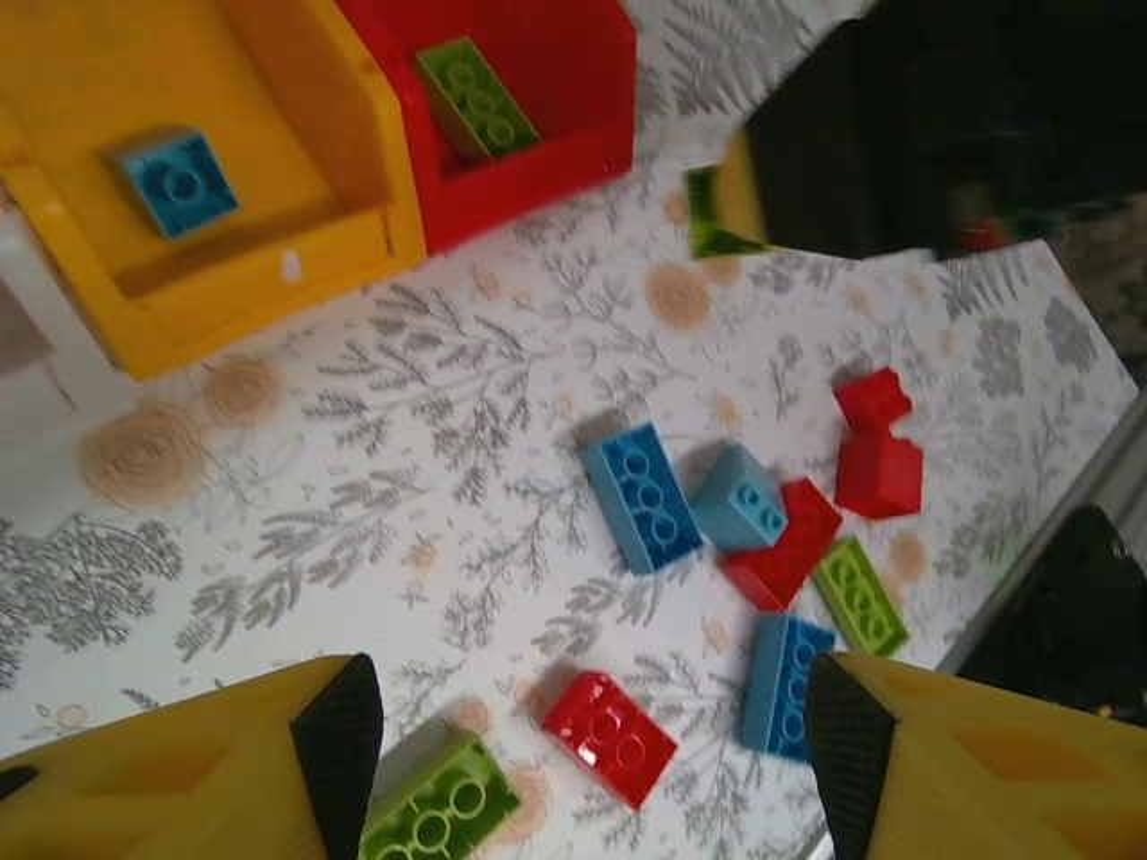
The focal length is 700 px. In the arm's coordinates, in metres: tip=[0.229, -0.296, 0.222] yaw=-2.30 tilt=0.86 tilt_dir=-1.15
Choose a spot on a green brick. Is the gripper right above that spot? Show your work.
Green brick: at (439, 816)
Where the gripper would land: (369, 668)
Gap right in the picture ≈ 0.025 m
Gap up in the picture ≈ -0.051 m
Picture right, in the arm's axes = (cos(yaw), sin(yaw)) = (cos(-2.30), sin(-2.30)) = (-0.666, -0.746)
Picture up, in the arm's axes = (-sin(yaw), cos(yaw)) = (0.746, -0.666)
Move = gap right × picture right + gap up × picture up = 0.025 × (-0.666, -0.746) + (-0.051) × (0.746, -0.666) = (-0.055, 0.015) m
New position = tip + move = (0.229, -0.296) + (-0.055, 0.015) = (0.174, -0.281) m
Length of the move = √((-0.055)² + 0.015²) = 0.057 m
Lined up (within 0.02 m)? 0.057 ≥ 0.02, so no
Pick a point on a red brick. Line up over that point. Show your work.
Red brick: at (610, 731)
Where the gripper would land: (369, 668)
Gap right in the picture ≈ 0.094 m
Gap up in the picture ≈ -0.026 m
Picture right, in the arm's axes = (cos(yaw), sin(yaw)) = (cos(-2.30), sin(-2.30)) = (-0.666, -0.746)
Picture up, in the arm's axes = (-sin(yaw), cos(yaw)) = (0.746, -0.666)
Move = gap right × picture right + gap up × picture up = 0.094 × (-0.666, -0.746) + (-0.026) × (0.746, -0.666) = (-0.082, -0.053) m
New position = tip + move = (0.229, -0.296) + (-0.082, -0.053) = (0.147, -0.349) m
Length of the move = √((-0.082)² + (-0.053)²) = 0.098 m
Lined up before the move (within 0.02 m)? 0.098 ≥ 0.02, so no
